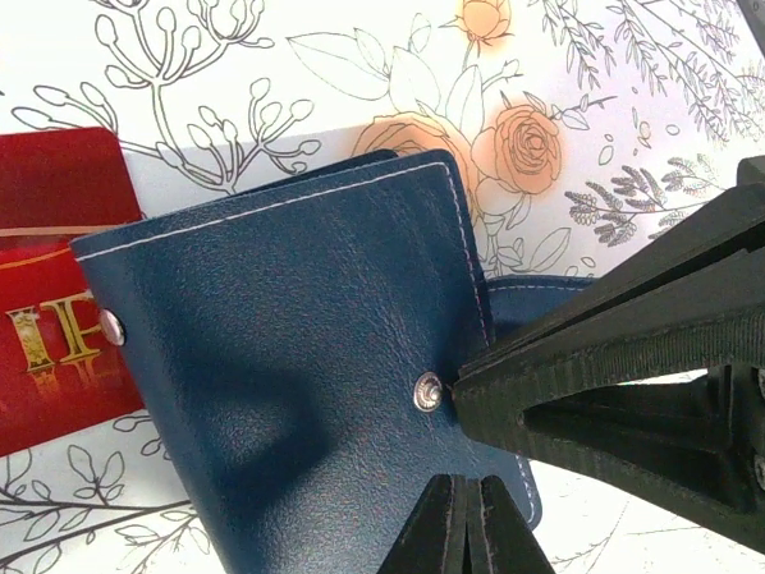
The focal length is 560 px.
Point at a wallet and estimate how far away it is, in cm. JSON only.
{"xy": [294, 294], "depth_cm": 10.5}
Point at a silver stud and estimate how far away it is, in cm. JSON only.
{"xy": [426, 389], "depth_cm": 12.6}
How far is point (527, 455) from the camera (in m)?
0.13
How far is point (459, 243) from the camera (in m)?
0.13
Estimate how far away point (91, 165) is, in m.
0.10
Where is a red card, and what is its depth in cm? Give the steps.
Pixel: (19, 376)
Edge pixels: (25, 135), (27, 447)
Size in pixels = sqrt((27 - 25)**2 + (447 - 135)**2) = 312 px
Real size ~ 5.5 cm
Distance = focal length * real size / size in pixels = 560 * 5.5 / 312 = 9.9 cm
